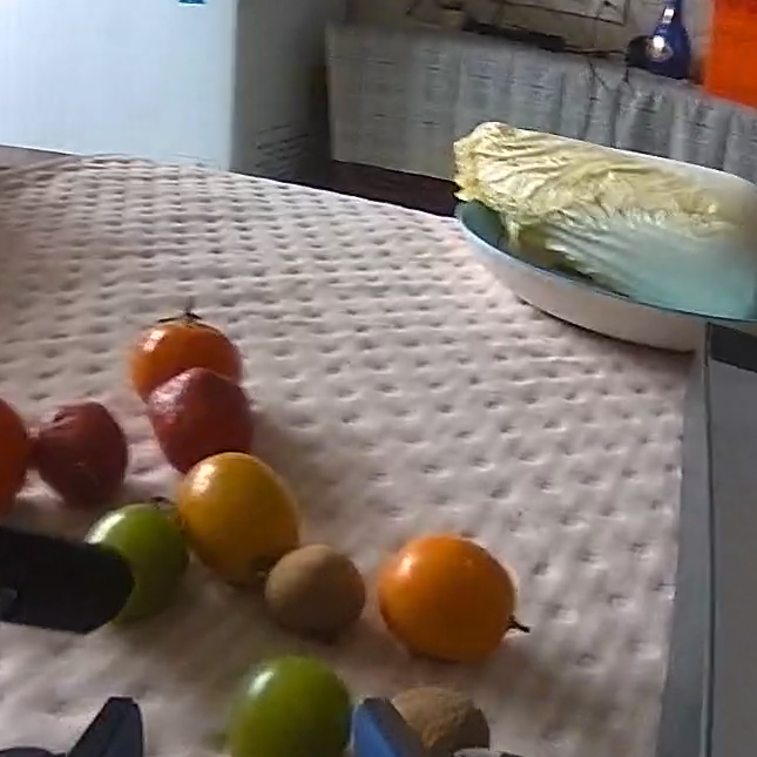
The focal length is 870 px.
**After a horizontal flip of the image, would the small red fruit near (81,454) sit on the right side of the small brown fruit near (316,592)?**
yes

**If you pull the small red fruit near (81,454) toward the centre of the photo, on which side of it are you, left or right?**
right

